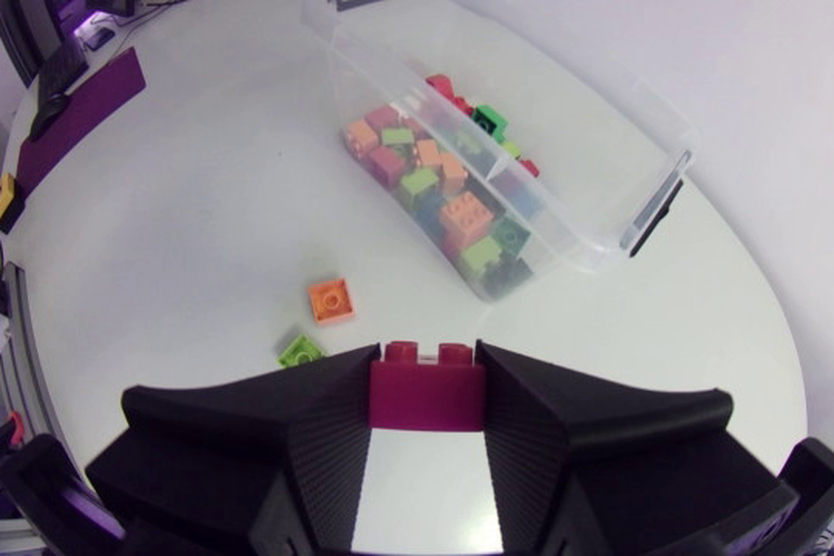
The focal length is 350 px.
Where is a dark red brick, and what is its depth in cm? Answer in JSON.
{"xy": [427, 385], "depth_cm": 9.0}
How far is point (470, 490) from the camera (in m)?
0.245
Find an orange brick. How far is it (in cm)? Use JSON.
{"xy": [331, 297], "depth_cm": 28.0}
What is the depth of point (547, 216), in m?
0.147
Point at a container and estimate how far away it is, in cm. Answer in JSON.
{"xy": [630, 132], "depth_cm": 24.8}
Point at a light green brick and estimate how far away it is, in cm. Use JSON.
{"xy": [300, 348], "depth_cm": 26.6}
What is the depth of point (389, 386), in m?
0.090
